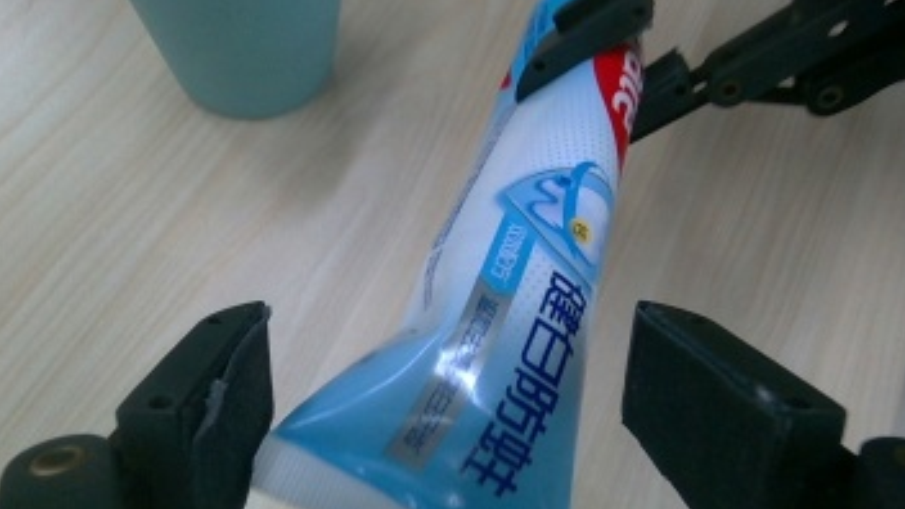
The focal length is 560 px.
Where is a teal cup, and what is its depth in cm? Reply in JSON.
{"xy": [248, 44], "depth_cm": 19.0}
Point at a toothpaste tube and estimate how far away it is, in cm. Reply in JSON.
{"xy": [422, 451], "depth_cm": 9.0}
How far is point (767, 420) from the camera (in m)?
0.068
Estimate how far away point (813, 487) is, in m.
0.067
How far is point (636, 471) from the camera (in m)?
0.210
